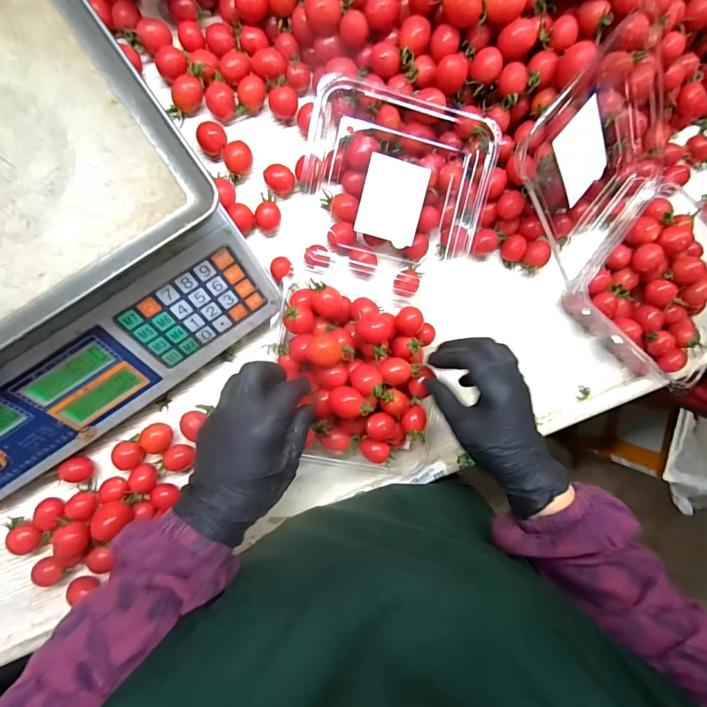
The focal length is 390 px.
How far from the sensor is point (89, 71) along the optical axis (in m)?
0.278

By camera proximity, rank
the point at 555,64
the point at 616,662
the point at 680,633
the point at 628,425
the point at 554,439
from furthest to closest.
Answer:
the point at 554,439 > the point at 628,425 > the point at 555,64 > the point at 680,633 > the point at 616,662

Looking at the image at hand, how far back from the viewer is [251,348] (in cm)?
41.2

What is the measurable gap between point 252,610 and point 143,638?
3.25 inches

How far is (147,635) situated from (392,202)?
1.269ft

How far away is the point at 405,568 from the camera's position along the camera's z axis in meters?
0.218

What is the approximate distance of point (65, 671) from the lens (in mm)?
224

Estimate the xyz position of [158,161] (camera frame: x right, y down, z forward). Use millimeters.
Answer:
(-142, -140, 288)

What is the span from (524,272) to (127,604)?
0.466m

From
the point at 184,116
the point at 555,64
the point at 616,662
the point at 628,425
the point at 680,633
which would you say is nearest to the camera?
the point at 616,662

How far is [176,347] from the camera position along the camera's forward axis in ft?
1.159

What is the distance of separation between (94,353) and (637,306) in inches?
22.06

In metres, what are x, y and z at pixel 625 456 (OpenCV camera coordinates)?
(0.770, 0.291, 1.116)

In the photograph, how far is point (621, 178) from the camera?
42.1cm

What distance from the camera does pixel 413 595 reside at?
0.635 ft

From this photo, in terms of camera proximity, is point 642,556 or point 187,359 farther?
point 187,359

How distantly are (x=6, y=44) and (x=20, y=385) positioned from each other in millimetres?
240

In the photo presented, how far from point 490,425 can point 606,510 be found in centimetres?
10.6

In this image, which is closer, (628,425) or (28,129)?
(28,129)

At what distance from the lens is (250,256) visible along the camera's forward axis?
34.6 centimetres

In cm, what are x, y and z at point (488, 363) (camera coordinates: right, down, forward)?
(10.7, 0.8, 31.3)

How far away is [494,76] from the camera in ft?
1.210

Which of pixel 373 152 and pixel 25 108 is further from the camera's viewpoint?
pixel 373 152
